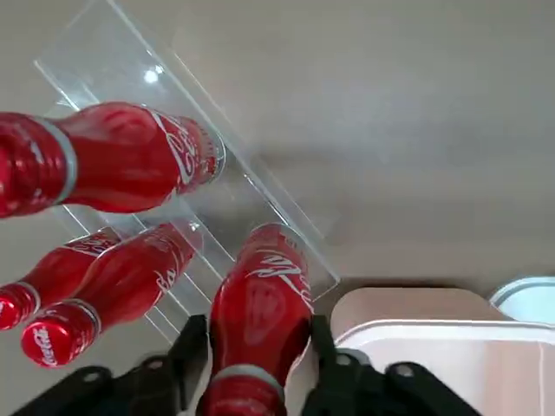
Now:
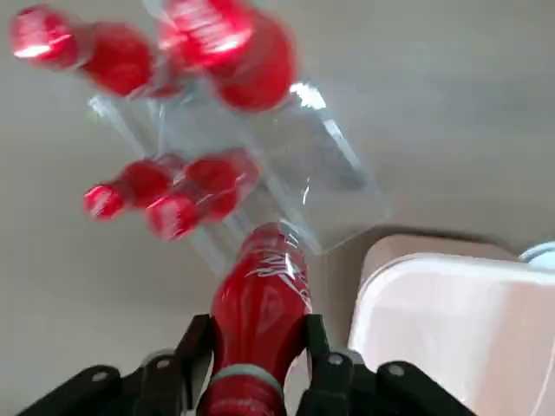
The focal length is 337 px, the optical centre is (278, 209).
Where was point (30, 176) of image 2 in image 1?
out of view
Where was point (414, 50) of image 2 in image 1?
[352, 99]
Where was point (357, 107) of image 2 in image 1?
[302, 160]
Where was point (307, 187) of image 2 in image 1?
hidden
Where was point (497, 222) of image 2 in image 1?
[464, 264]
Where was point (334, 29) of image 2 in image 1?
[267, 85]
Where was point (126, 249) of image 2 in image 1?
hidden
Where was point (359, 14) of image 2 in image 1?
[291, 68]
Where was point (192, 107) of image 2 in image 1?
hidden
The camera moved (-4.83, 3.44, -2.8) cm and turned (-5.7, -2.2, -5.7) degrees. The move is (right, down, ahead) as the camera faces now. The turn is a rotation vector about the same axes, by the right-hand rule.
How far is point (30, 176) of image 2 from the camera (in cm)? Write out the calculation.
In image 1: out of view, so can't triangulate
Estimated depth ≈ 50.0 cm
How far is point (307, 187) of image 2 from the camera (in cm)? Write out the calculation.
In image 1: hidden, so can't triangulate
Estimated depth ≈ 45.5 cm
